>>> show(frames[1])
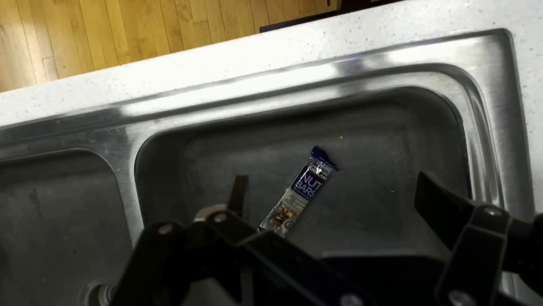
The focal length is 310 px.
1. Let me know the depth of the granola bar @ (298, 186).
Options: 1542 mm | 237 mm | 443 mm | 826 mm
443 mm
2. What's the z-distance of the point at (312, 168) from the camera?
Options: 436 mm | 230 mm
436 mm
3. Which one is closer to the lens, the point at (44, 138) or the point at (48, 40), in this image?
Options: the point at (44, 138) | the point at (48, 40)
the point at (44, 138)
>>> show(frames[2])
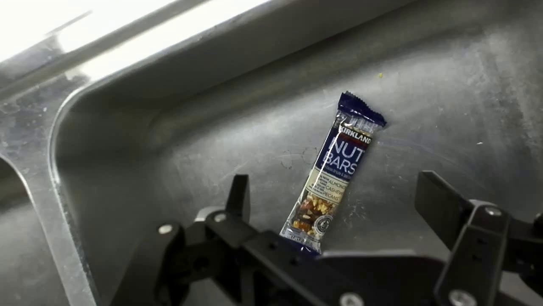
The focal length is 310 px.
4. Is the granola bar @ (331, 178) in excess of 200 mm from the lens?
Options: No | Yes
Yes
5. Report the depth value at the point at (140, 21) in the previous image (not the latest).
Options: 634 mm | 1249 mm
1249 mm
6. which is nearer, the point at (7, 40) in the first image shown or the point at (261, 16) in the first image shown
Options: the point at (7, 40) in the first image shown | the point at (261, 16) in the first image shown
the point at (261, 16) in the first image shown
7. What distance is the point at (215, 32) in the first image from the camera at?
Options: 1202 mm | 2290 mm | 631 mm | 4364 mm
1202 mm
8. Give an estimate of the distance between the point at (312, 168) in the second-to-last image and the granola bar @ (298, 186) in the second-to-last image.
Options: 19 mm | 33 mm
33 mm
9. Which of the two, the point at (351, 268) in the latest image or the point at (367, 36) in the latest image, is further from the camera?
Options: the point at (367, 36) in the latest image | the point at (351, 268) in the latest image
the point at (367, 36) in the latest image
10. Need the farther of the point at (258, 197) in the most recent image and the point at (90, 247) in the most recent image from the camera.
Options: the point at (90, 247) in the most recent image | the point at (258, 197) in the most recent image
the point at (258, 197) in the most recent image
